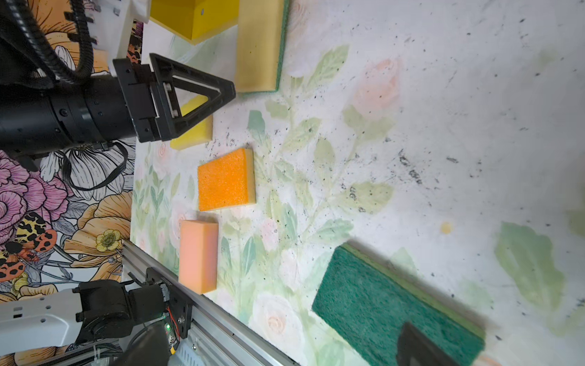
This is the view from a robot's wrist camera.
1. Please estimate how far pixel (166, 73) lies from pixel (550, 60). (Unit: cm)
27.5 cm
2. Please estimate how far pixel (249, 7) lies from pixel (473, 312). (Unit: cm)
36.9 cm
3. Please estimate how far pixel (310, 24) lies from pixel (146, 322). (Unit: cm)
49.5 cm
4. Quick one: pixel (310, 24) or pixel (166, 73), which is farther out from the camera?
Pixel (310, 24)
